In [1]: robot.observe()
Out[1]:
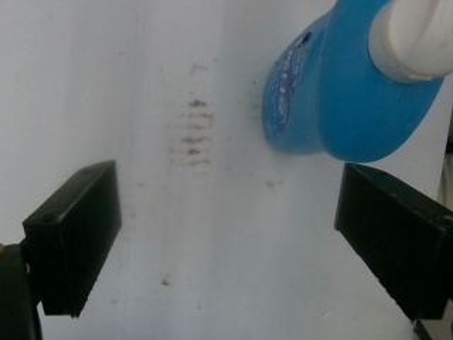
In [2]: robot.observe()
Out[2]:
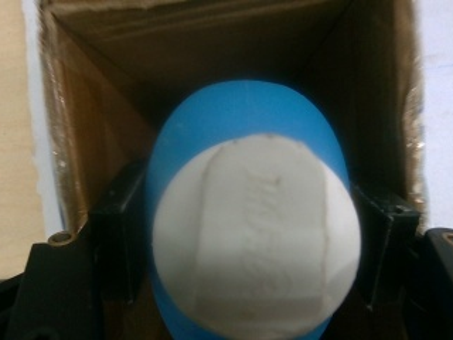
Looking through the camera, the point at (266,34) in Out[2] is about 3.8 inches away.
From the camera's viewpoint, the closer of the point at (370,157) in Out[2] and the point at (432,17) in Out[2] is the point at (370,157) in Out[2].
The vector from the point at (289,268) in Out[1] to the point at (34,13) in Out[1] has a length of 13.6 inches.
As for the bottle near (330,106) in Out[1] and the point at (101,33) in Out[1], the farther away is the point at (101,33) in Out[1].
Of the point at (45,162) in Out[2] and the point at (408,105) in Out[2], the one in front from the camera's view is the point at (408,105) in Out[2].
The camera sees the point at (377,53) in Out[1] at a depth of 4.6 inches.
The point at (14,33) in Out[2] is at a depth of 10.4 inches.
